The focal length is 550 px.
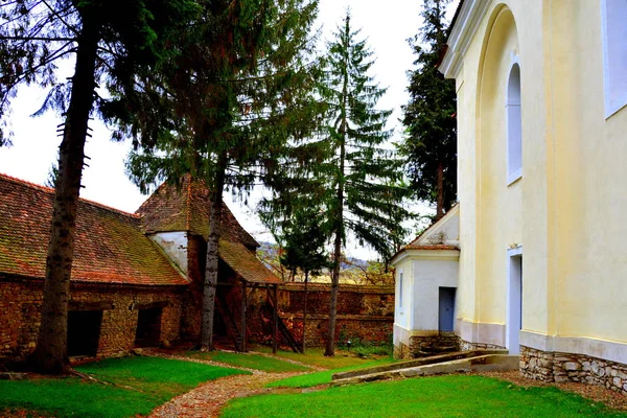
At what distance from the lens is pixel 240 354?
803 inches

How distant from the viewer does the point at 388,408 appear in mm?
8578

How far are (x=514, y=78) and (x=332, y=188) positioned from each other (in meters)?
13.3

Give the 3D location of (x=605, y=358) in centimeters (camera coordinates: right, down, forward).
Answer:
(441, 227, 833)

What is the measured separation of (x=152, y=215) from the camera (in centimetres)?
2453

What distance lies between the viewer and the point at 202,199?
2570 centimetres

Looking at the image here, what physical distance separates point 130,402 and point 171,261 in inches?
503

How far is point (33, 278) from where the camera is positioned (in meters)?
13.9

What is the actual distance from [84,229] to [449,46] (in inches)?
546

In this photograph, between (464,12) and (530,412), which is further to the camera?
(464,12)

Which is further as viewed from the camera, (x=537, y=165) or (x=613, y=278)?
(x=537, y=165)

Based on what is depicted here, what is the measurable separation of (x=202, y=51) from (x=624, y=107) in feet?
27.2

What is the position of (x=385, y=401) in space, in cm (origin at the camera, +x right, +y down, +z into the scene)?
(119, 319, 913)

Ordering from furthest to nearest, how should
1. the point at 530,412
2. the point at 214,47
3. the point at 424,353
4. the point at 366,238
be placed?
the point at 366,238 > the point at 424,353 > the point at 214,47 > the point at 530,412

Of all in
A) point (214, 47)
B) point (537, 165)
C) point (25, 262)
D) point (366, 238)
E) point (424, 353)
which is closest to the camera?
point (537, 165)

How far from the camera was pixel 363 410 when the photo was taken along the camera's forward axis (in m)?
8.62

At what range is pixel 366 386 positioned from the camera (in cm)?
1121

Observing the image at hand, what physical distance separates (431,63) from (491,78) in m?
13.8

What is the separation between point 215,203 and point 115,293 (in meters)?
4.78

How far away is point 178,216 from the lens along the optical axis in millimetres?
23719

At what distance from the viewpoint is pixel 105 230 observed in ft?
66.9

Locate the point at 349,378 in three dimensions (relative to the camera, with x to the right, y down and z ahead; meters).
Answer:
(0.80, 3.78, 12.27)
